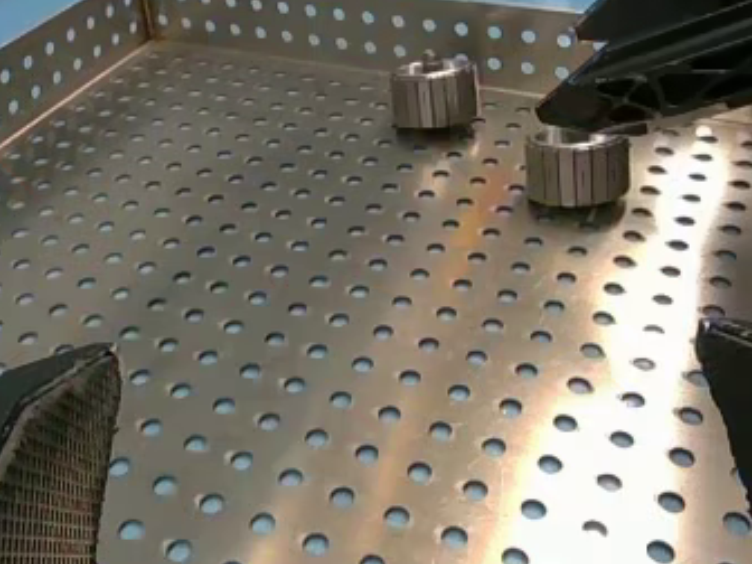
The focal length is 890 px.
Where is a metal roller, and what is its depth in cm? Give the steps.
Location: (430, 90)
Endpoints: (393, 97), (478, 90)
Size in the image = sqrt((478 - 393)^2 + (97 - 90)^2) = 85 px
True size: about 3.3 cm
Distance = focal length * true size / size in the image = 890 * 3.3 / 85 = 34.6 cm
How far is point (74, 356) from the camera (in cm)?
9.6
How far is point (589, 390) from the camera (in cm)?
24.2
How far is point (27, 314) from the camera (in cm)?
28.5
